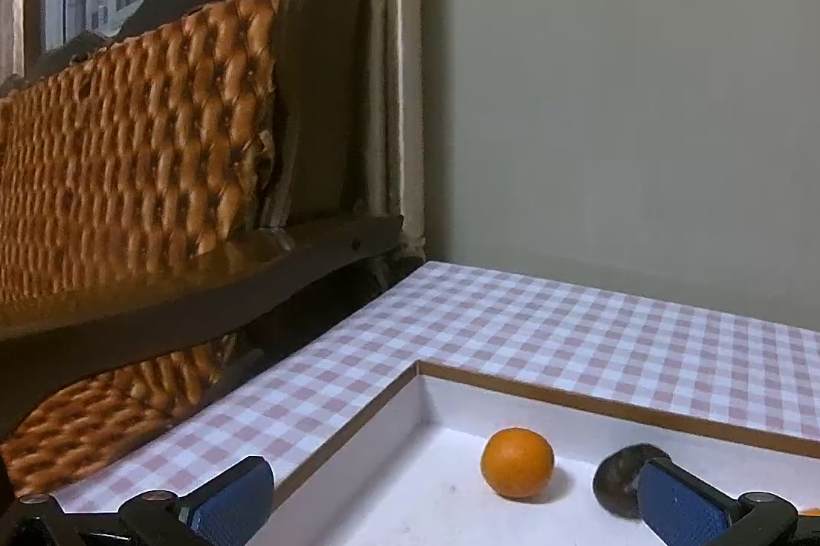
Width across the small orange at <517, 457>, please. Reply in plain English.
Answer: The width of the small orange at <517, 457> is 38 mm.
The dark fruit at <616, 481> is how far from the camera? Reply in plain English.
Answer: In this image, the depth of the dark fruit at <616, 481> is roughly 271 mm.
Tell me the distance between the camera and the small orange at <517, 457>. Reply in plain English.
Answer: The range from the camera to the small orange at <517, 457> is 278 mm.
